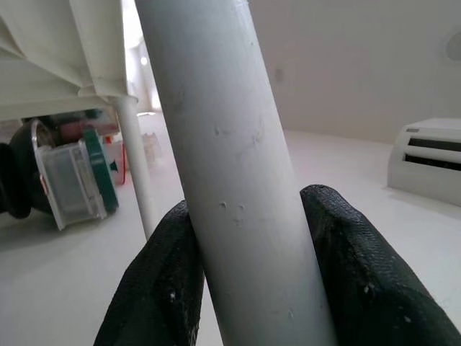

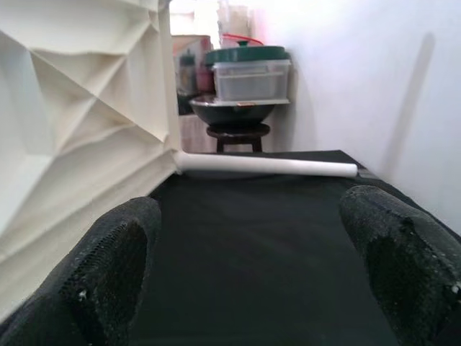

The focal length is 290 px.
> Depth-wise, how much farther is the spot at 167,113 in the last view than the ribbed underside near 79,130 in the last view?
It's 22.8 cm deeper.
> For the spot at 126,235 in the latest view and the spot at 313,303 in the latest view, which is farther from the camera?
The spot at 313,303 in the latest view is further.
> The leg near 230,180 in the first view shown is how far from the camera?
Close to 6.6 cm.
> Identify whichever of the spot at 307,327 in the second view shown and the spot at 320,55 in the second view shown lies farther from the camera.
The spot at 320,55 in the second view shown, by depth.
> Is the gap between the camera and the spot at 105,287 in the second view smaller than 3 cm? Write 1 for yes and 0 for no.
0
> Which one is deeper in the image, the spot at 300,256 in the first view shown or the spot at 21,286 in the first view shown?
The spot at 21,286 in the first view shown, it's more distant.
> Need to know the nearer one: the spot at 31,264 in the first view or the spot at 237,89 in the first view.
Going with the spot at 237,89 in the first view.
